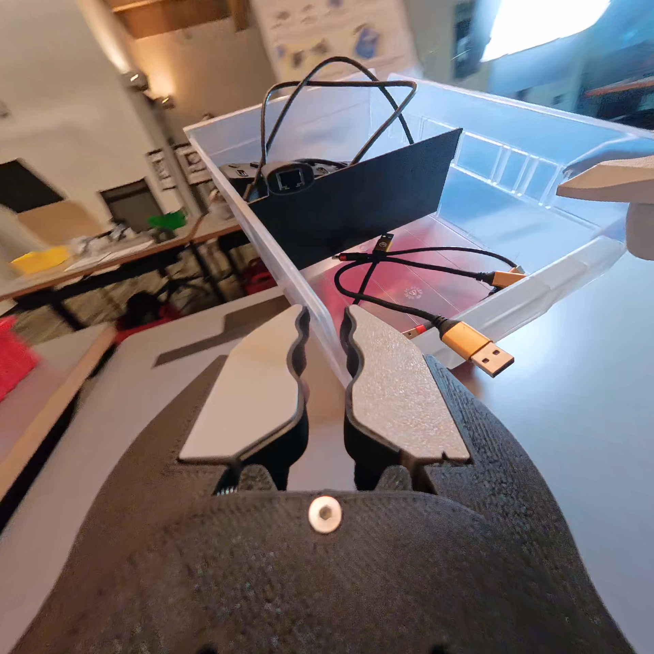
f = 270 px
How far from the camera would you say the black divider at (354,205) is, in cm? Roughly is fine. 23
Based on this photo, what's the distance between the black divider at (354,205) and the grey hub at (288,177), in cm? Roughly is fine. 6
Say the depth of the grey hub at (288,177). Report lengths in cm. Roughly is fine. 20
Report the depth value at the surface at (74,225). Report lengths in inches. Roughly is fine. 63
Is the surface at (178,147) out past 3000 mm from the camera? no
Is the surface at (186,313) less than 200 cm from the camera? no
